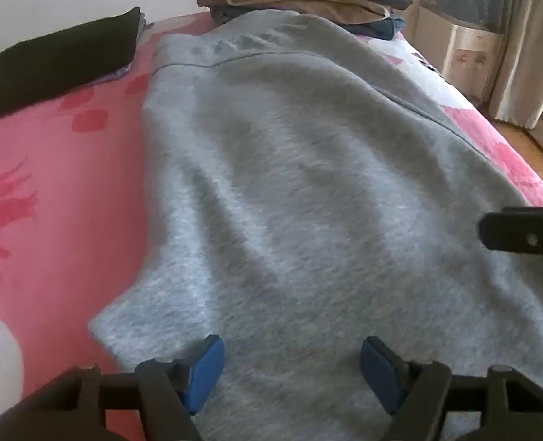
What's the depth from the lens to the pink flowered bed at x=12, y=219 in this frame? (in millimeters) 233mm.
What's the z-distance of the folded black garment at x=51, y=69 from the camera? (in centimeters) 39.7cm.
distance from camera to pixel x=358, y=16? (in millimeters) 407mm.
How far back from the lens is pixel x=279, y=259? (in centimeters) 17.2cm.
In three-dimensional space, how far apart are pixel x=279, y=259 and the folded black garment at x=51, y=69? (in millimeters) 441mm.
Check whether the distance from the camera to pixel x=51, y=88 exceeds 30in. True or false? False.
